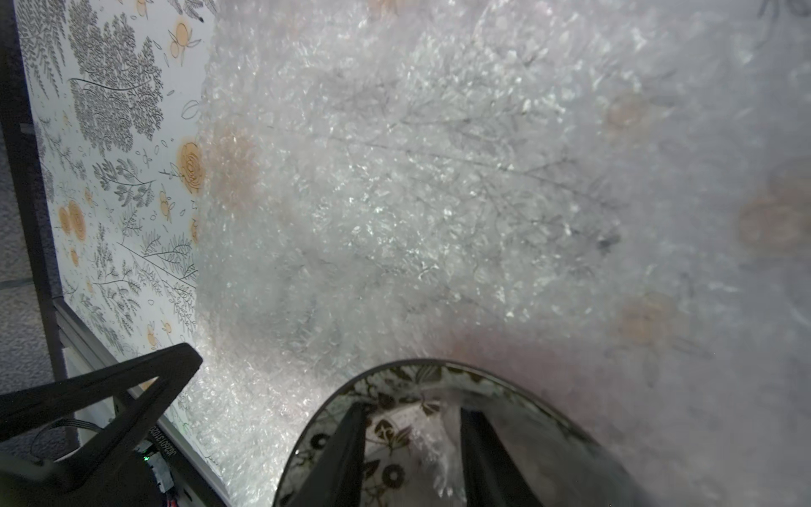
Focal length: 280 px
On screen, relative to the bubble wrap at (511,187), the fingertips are lower.
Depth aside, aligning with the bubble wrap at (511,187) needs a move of 3.2 centimetres right and 6.5 centimetres up.
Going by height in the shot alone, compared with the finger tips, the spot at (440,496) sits lower.
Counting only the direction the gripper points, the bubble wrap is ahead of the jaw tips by 2.9 centimetres.
